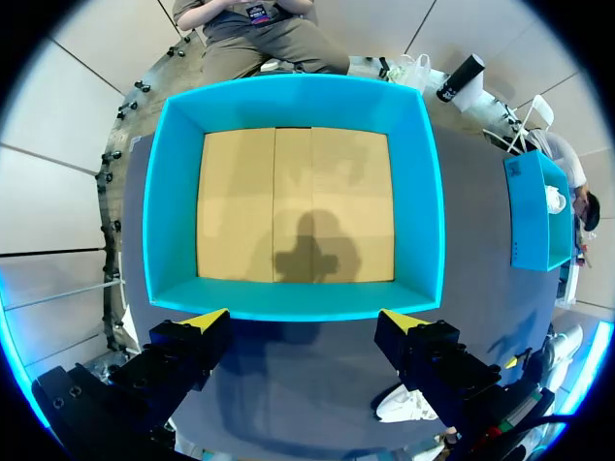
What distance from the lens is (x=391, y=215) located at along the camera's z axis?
13.51 inches

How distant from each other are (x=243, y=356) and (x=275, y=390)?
0.109 metres

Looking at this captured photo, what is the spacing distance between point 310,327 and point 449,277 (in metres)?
0.301

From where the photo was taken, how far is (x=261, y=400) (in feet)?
1.094

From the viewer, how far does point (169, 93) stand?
112.7 centimetres

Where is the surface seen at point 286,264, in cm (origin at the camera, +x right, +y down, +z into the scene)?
(-3.5, 5.7, 33.7)

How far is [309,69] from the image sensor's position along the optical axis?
0.669 metres

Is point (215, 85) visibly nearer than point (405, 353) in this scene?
No

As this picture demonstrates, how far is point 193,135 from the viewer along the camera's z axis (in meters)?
0.298

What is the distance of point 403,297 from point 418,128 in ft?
0.764

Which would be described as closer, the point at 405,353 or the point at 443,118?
the point at 405,353

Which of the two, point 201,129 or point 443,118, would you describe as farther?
point 443,118

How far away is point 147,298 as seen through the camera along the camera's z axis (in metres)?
0.335

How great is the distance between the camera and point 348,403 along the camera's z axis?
336 mm

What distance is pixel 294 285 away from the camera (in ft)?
1.067

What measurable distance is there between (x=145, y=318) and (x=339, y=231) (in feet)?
1.553

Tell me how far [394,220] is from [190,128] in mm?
397

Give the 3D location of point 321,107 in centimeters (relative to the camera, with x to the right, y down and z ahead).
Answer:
(2.2, -19.2, 28.0)

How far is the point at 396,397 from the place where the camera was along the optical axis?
0.983ft

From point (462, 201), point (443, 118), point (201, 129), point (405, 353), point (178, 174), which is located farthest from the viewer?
point (443, 118)

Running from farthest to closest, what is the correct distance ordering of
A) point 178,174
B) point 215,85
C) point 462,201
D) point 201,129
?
point 462,201 > point 201,129 > point 178,174 > point 215,85

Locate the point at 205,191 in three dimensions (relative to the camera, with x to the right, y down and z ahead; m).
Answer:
(-0.187, -0.073, 0.338)

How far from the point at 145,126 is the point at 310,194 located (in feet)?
5.633
